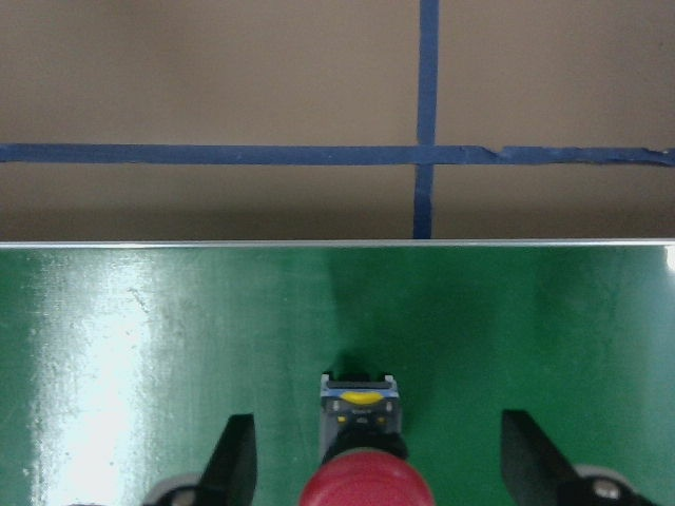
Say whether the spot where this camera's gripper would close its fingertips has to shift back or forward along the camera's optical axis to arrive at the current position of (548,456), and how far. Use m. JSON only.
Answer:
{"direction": "back", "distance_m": 0.041}

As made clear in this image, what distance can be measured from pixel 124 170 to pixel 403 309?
0.168 m

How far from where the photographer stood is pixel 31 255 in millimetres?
198

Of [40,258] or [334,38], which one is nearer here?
[40,258]

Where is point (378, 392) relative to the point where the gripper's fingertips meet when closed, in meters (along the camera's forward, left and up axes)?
(0.030, -0.003, 0.004)

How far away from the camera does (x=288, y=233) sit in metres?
0.268

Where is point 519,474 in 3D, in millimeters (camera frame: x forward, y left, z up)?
(134, -49, -61)

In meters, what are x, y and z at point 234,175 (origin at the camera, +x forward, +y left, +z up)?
(0.264, 0.057, 0.042)

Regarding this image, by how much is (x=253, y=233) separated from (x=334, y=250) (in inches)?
3.26

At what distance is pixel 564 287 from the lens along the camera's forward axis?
20.2 centimetres

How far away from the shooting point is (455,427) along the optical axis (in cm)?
20.7

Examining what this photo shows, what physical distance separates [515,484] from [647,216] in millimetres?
198

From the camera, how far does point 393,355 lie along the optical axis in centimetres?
20.4

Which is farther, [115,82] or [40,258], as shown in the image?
[115,82]

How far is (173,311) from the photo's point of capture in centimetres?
20.1

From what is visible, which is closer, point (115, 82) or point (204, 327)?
point (204, 327)

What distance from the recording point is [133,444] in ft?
0.675

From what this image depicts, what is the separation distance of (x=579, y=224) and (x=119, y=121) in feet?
0.835

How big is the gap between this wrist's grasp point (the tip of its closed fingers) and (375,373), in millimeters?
45

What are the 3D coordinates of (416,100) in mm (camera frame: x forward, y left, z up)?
(262, -41, 81)

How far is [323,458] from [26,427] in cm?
12.7

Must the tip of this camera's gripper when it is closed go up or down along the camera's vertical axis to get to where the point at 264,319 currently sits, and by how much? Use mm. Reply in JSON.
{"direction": "up", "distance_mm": 30}

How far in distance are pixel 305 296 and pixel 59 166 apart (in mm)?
162

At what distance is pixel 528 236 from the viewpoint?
27.0 centimetres

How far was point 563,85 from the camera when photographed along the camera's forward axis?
0.858 feet
